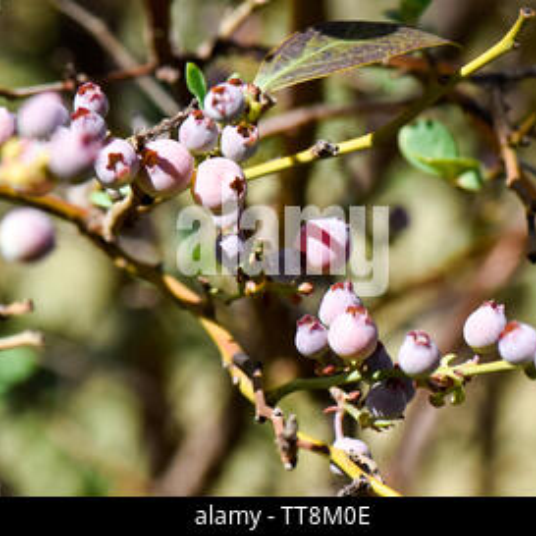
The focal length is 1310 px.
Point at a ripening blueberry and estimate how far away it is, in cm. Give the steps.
Position in the image: (352, 334)
Opposite edges: (350, 360), (356, 307)
Size in the image = sqrt((356 - 350)^2 + (360 - 307)^2) = 53 px
True size: about 1.2 cm
Distance = focal length * true size / size in the image = 1310 * 1.2 / 53 = 29.7 cm
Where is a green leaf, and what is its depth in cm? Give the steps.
Position in the image: (338, 50)
Opposite edges: (260, 67), (454, 44)
Size in the image = sqrt((454 - 260)^2 + (67 - 44)^2) = 195 px
True size: about 4.8 cm
Distance = focal length * true size / size in the image = 1310 * 4.8 / 195 = 32.2 cm
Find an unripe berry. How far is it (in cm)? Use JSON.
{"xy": [26, 236], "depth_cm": 24.6}
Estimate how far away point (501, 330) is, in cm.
30.2
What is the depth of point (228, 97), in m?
0.29
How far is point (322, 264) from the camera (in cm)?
30.5
